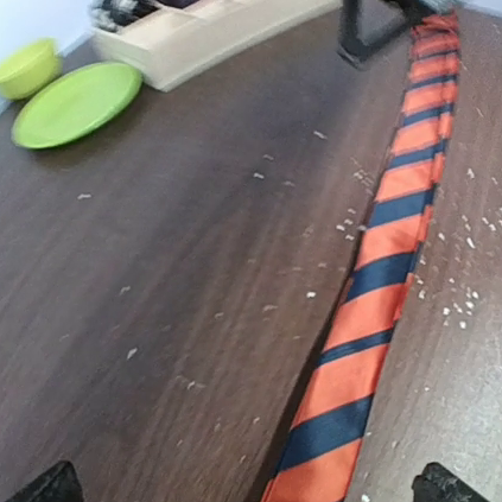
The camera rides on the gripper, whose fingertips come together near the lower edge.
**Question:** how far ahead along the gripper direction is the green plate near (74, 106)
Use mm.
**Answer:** 380 mm.

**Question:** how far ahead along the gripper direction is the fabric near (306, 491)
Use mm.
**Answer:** 50 mm.

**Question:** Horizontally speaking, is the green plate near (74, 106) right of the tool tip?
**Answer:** No.

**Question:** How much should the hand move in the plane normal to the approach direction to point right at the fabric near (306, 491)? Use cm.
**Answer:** 2.7 cm to the right; 6.9 cm down.

